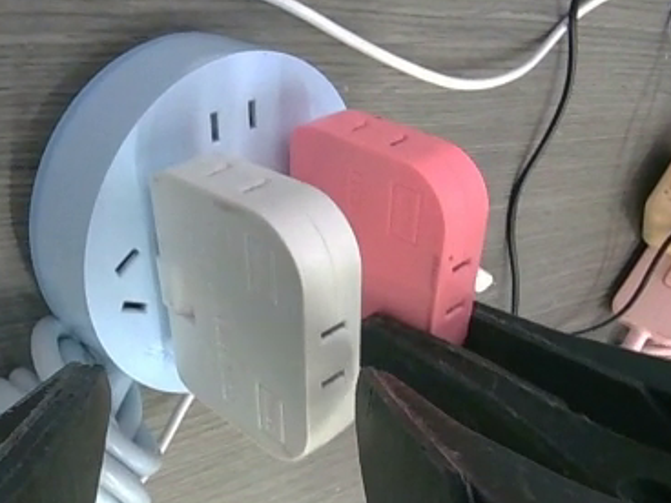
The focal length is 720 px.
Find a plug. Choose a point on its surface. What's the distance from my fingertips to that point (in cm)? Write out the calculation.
Where the fingertips would meet: at (228, 377), depth ≈ 14.9 cm
Plug: at (256, 248), depth ≈ 14.4 cm
Ahead = object depth − fingertip depth = 14.4 − 14.9 = -0.5 cm
Right of the fingertips ≈ 0.6 cm
Down from the fingertips ≈ -2.7 cm
Straight-line distance = √(ahead² + right² + down²) = √((-0.5)² + 0.6² + (-2.7)²) = 2.8 cm
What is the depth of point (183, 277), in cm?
17.2
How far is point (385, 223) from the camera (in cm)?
17.3
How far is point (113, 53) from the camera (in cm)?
19.2
